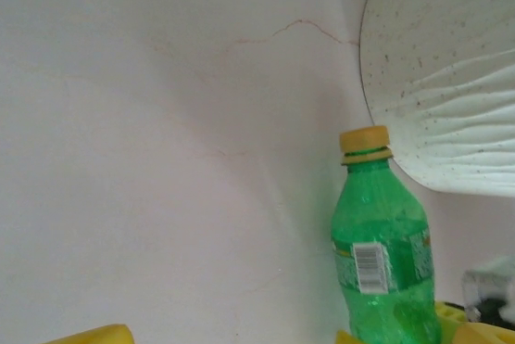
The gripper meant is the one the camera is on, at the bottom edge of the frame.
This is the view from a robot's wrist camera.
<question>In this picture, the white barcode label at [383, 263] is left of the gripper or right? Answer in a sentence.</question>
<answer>To line up with the white barcode label at [383, 263], the gripper must shift right.</answer>
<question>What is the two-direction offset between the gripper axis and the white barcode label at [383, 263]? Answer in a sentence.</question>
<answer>To line the gripper up with the white barcode label at [383, 263] in its own frame, it should move 54 millimeters to the right and 49 millimeters down.</answer>
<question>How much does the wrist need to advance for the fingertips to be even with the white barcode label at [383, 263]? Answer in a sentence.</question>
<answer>The approach depth from the fingertips to the white barcode label at [383, 263] is about 108 millimeters.</answer>
